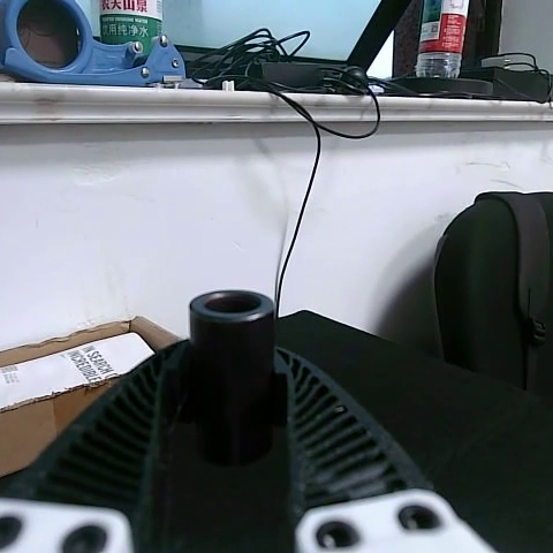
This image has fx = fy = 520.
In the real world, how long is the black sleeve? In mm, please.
41 mm
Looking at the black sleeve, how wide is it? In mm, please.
20 mm
